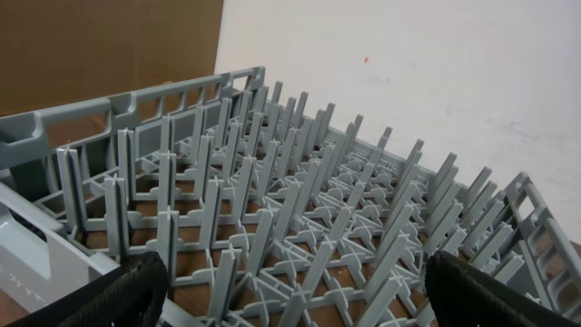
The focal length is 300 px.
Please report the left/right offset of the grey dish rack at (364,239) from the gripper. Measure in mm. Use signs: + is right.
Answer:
87
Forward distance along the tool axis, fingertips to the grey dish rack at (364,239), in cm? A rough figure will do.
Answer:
21
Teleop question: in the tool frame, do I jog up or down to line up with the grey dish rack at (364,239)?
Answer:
down
